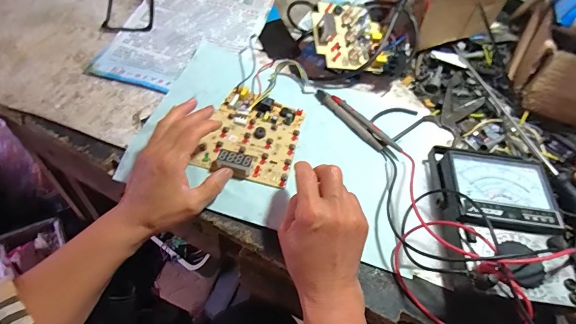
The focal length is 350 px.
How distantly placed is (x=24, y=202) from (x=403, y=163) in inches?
43.88

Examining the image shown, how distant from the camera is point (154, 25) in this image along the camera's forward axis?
0.56 m

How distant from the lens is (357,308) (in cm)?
32.4

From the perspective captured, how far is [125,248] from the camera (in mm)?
350

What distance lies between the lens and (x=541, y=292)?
0.34 m

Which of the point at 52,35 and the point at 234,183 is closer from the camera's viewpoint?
the point at 234,183

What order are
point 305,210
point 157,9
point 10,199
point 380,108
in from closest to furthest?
point 305,210, point 380,108, point 157,9, point 10,199

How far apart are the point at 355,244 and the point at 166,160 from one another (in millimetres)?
206

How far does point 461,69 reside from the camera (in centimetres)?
57.6

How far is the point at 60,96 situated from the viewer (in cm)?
45.3

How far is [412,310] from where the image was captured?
35.3cm

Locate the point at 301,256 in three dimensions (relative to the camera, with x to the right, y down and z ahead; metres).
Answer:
(0.012, 0.087, 0.320)

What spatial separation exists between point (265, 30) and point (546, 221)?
47.0 cm

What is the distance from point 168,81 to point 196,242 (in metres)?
0.25

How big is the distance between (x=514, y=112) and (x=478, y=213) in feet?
0.80

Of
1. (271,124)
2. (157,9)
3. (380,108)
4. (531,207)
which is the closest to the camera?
(531,207)

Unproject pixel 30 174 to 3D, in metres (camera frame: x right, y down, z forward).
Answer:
(-0.775, 0.039, 1.024)

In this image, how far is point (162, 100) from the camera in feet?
1.55

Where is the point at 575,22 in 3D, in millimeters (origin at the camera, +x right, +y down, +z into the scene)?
(359, -174, 455)

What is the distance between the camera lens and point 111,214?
0.36 metres

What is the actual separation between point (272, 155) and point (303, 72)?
156 mm

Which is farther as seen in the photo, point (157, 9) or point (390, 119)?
point (157, 9)
